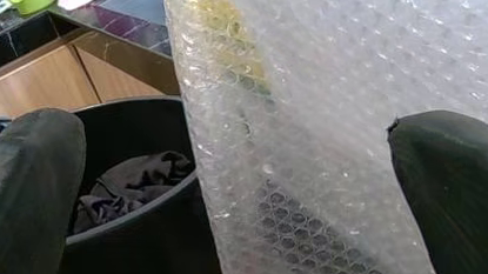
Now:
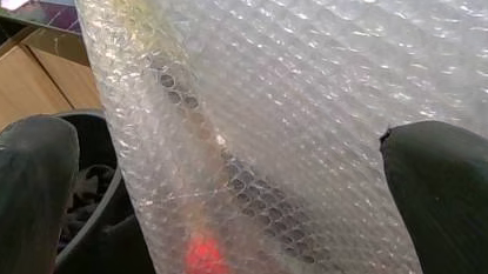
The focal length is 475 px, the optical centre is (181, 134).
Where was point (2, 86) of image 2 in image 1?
[44, 82]
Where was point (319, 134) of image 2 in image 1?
hidden
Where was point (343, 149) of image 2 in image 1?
hidden
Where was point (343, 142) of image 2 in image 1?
hidden
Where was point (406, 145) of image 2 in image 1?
on the gripper
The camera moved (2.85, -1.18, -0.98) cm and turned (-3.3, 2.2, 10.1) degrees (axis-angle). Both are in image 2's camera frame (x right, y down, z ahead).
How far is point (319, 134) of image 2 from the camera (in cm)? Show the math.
Match in image 1: hidden, so can't triangulate
Depth by eye ≈ 18.6 cm
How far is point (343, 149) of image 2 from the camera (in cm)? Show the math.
Match in image 1: hidden, so can't triangulate
Depth by eye ≈ 18.1 cm
